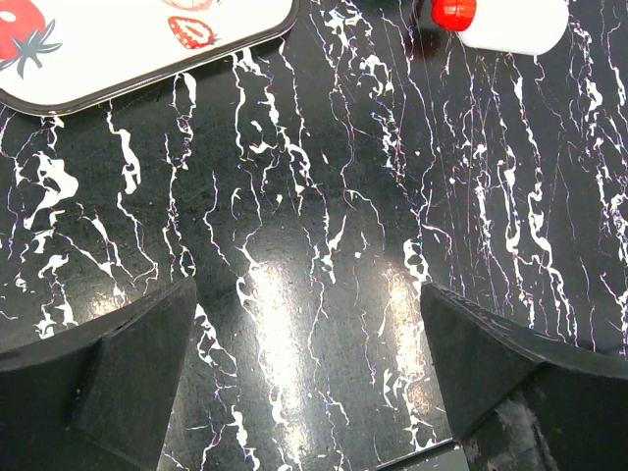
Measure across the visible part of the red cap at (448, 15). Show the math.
Physical size ≈ 4.1 cm
Opposite edges: (432, 15), (474, 15)
Size in pixels = 474 - 432 = 42 px
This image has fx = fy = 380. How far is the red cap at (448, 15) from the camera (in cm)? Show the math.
Distance from the camera = focal length · physical size / size in pixels = 380 · 4.1 / 42 = 37.1 cm
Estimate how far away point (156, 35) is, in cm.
31.6
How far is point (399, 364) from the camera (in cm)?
36.6
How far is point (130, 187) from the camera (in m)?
0.304
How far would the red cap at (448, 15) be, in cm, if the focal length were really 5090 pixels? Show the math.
Distance from the camera = focal length · physical size / size in pixels = 5090 · 4.1 / 42 = 496.9 cm
